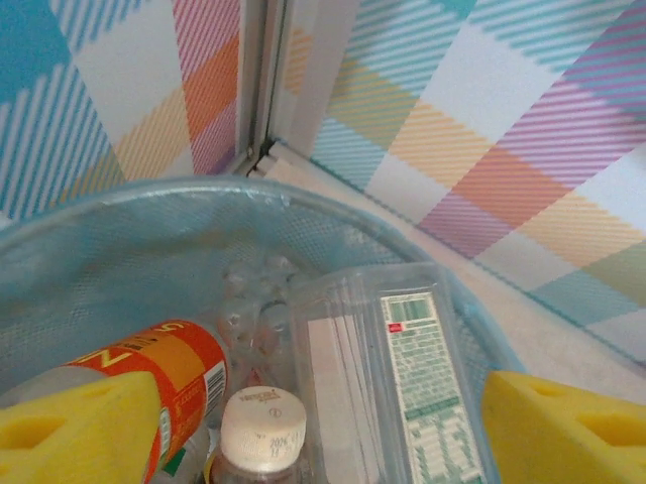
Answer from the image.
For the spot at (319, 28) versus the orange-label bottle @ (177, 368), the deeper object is the spot at (319, 28).
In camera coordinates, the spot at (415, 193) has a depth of fifty centimetres.
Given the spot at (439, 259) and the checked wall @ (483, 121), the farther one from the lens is the spot at (439, 259).
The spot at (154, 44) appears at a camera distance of twenty-nine centimetres.
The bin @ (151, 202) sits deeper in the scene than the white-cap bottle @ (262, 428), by four centimetres.
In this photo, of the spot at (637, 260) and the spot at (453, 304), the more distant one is the spot at (637, 260).
